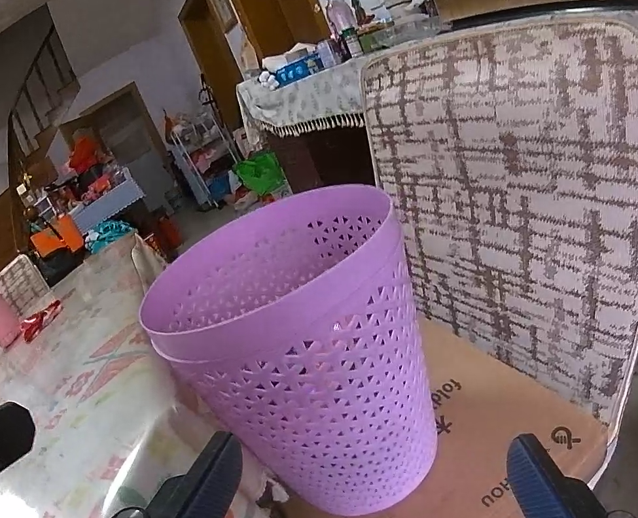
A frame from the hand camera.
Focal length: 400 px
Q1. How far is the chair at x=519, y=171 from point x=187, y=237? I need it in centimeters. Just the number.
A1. 359.0

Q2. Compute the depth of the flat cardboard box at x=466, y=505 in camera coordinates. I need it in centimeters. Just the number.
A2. 29.3

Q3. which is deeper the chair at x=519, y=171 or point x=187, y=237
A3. point x=187, y=237

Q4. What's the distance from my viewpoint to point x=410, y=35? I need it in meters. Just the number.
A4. 0.876

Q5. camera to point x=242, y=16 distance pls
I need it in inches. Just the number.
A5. 97.9

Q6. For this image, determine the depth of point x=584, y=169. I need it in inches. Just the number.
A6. 11.8

